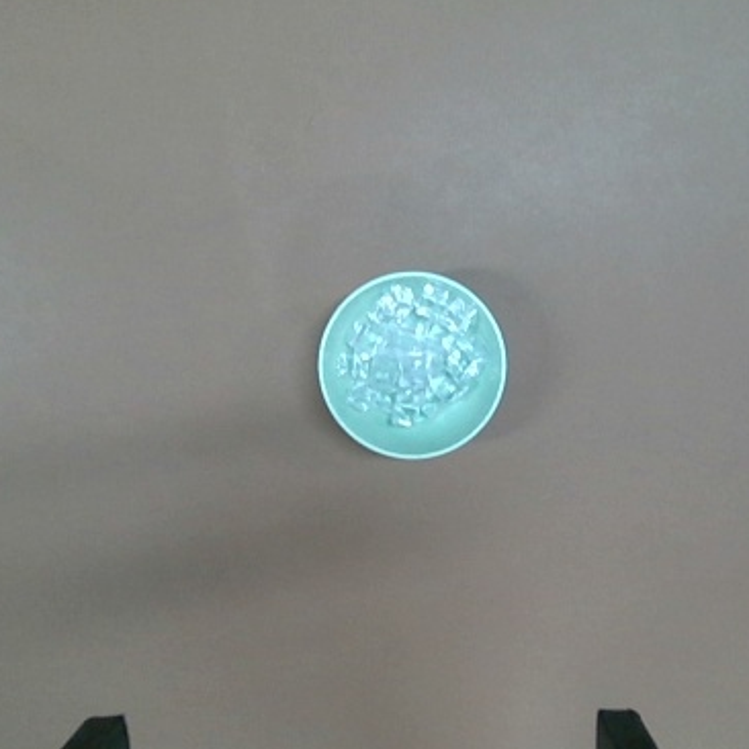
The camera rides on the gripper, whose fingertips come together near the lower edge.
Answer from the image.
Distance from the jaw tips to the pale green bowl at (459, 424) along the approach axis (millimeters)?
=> 437 mm.
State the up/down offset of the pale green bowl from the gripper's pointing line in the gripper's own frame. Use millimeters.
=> 20 mm up.
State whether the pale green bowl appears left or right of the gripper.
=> Right.
